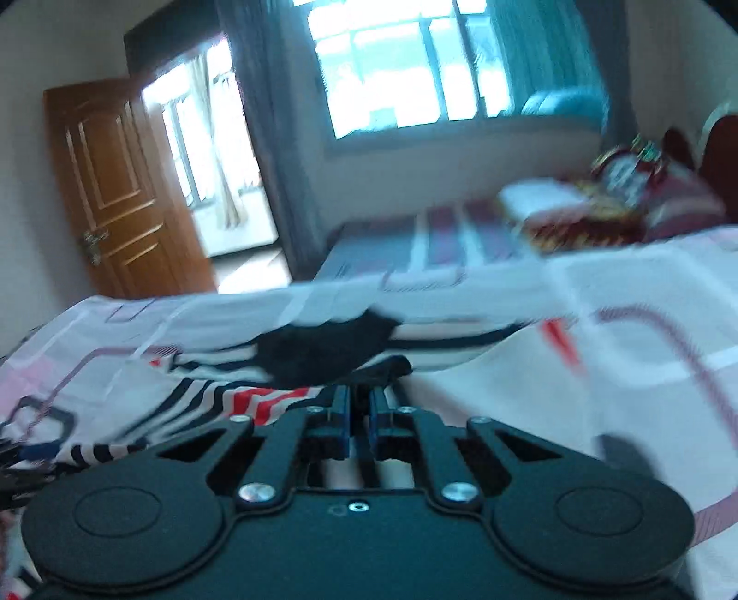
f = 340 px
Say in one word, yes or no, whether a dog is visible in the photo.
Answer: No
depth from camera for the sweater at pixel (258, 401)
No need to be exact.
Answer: Around 1 ft.
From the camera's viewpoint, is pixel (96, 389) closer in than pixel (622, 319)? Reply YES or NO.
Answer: NO.
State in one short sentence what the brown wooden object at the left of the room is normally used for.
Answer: It is a door, used for closing off or giving access to a room.
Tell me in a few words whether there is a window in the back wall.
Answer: Yes, there is a window.
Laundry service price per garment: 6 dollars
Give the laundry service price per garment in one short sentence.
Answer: The laundry service costs 6 dollars per garment.
